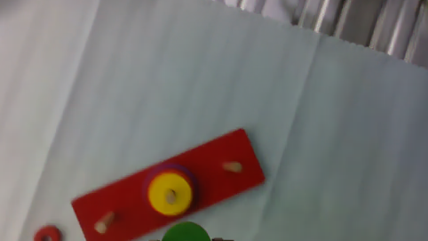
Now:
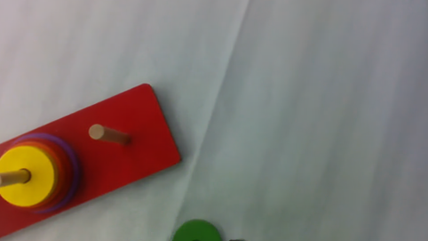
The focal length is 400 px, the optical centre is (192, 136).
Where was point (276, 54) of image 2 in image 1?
[327, 106]
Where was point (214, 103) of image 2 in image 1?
[285, 140]
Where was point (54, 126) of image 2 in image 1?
[177, 158]
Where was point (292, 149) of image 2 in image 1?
[338, 172]
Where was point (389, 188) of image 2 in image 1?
[401, 197]
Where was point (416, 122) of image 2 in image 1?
[418, 152]
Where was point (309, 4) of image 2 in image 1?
[348, 72]
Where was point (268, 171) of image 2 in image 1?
[322, 186]
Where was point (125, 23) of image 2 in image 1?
[222, 84]
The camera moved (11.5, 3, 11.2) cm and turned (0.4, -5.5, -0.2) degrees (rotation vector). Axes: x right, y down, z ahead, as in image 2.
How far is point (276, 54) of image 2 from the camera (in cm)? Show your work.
Same point in image 1: (327, 106)
Lens distortion: small
With the camera's turn undone = (327, 106) rotated by (-0.4, 5.5, 0.2) degrees = (371, 108)
Parallax in x = 371 − 276 = 95 px
Pixels from centre = 371 − 192 = 179 px
Depth = (focal length × move right − pixels from centre × move ahead) ÷ parallax = (400 × 11.5 − 179 × 11.2) ÷ 95 = (4600 − 2004.8) ÷ 95 = 2595.2 ÷ 95 = 27.3 cm
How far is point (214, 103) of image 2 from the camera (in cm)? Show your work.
Same point in image 1: (285, 140)
Lens distortion: small
With the camera's turn undone = (285, 140) rotated by (-0.4, 5.5, 0.2) degrees = (327, 143)
Parallax in x = 327 − 214 = 113 px
Pixels from centre = 327 − 192 = 135 px
Depth = (focal length × move right − pixels from centre × move ahead) ÷ parallax = (400 × 11.5 − 135 × 11.2) ÷ 113 = (4600 − 1512) ÷ 113 = 3088 ÷ 113 = 27.3 cm
